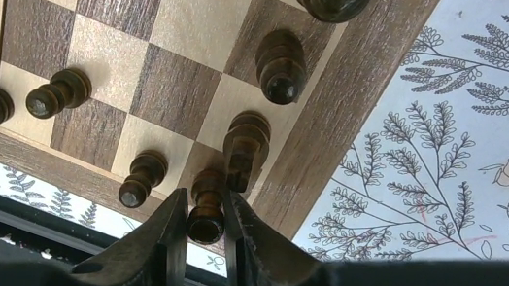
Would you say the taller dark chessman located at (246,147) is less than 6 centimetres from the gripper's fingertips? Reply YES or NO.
YES
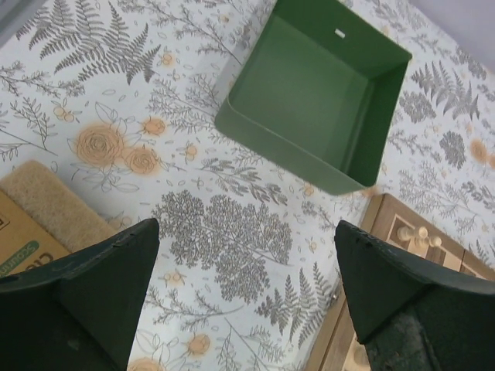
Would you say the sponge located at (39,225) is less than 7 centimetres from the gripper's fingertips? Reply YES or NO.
NO
